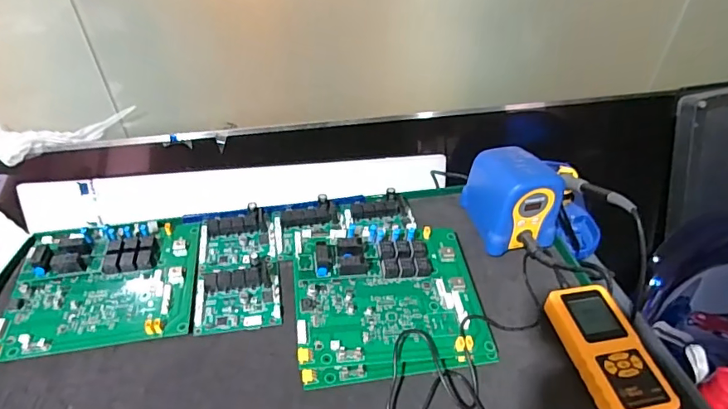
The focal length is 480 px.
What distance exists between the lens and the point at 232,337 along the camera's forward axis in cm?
52.1

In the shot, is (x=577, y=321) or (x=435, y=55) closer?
(x=577, y=321)

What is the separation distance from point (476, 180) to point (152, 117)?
0.64 metres

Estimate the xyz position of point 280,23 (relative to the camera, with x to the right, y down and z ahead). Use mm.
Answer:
(-192, -417, 1101)

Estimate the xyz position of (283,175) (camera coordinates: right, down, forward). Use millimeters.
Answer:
(-165, -61, 983)

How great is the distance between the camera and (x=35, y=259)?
1.853ft

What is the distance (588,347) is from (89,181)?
889mm

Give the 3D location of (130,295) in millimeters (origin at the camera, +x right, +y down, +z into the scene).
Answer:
(-267, 104, 547)

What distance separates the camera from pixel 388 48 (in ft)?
3.94

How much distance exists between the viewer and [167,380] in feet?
1.59

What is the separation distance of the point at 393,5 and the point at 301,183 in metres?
0.56

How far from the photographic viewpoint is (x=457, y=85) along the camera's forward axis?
4.011 ft

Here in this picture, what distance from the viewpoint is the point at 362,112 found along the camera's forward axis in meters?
1.17

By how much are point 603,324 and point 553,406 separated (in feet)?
0.34

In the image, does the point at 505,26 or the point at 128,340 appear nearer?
the point at 128,340

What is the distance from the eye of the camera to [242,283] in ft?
1.84

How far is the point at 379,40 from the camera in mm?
1201

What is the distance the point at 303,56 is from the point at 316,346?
805 millimetres

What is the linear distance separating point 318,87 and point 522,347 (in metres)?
0.80

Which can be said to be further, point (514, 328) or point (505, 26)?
point (505, 26)

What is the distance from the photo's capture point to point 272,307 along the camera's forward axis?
1.780 feet
